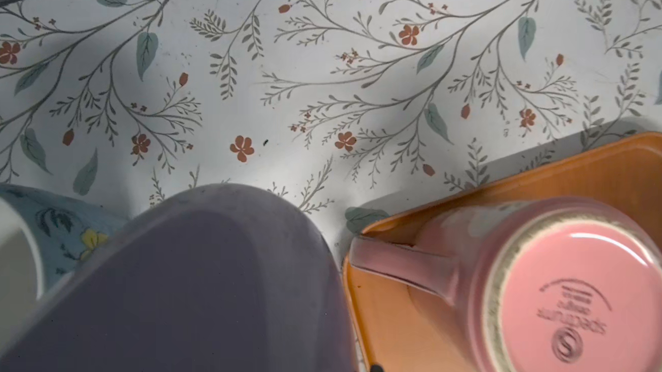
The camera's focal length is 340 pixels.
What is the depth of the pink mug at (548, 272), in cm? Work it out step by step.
Physical size ~ 7.8 cm
Opposite edges: (468, 360), (609, 206)
Size in the image = sqrt((609 - 468)**2 + (360 - 206)**2) = 209 px
Distance from the camera = focal length * physical size / size in the image = 340 * 7.8 / 209 = 12.7 cm
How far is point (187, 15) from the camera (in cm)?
24.8
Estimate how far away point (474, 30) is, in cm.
26.0
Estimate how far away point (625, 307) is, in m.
0.133
